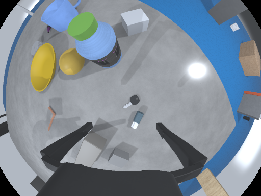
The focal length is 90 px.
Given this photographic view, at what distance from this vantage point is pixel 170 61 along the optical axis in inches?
6.95

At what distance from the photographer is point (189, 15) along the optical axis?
30.68 inches

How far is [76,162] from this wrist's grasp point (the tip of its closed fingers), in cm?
19.7

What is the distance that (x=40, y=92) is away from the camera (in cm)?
19.4

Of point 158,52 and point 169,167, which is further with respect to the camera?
point 169,167

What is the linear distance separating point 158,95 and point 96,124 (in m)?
0.157

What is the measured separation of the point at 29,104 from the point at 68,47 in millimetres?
287

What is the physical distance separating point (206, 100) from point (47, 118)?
47.5cm

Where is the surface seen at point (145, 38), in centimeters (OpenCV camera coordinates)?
(3.3, -13.0, 17.0)

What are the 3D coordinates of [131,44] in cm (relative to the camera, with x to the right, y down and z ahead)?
(0.3, -11.5, 17.3)

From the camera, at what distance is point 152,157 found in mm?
214

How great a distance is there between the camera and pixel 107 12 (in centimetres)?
15.9

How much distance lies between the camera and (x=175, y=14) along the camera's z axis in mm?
795

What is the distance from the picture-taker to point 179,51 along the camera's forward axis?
172 millimetres

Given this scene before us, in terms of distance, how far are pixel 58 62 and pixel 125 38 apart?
186 millimetres

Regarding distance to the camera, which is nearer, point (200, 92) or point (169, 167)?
point (200, 92)

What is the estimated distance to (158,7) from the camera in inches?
31.15

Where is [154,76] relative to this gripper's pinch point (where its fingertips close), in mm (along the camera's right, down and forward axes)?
(59, -87, 51)

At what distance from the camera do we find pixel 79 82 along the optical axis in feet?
0.615

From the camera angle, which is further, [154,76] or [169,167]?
[169,167]

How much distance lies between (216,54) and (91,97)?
5.587 ft

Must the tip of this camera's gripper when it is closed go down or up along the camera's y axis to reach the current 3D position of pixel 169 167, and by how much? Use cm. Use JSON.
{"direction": "down", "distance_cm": 18.6}

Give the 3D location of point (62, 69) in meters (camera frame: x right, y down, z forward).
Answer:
(-0.128, -0.054, 0.135)

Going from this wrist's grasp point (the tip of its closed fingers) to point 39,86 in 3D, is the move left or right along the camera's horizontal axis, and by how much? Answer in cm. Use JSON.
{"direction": "left", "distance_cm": 25.1}

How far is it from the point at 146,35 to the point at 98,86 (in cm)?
15.4
